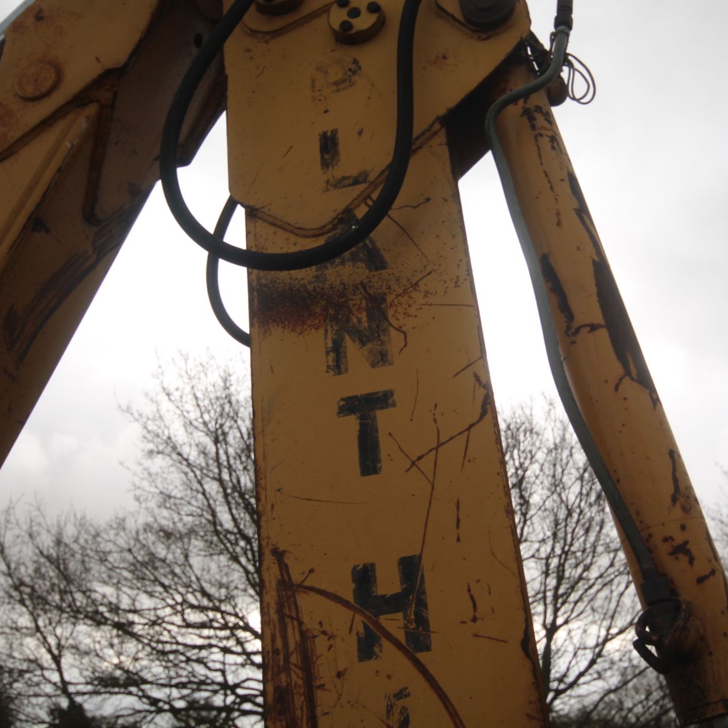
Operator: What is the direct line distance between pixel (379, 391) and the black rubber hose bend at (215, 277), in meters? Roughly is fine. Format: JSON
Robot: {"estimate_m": 0.5}
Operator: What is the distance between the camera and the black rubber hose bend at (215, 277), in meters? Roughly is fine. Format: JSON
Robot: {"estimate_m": 1.4}
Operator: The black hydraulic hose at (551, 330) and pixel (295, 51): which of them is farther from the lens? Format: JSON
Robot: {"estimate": "pixel (295, 51)"}
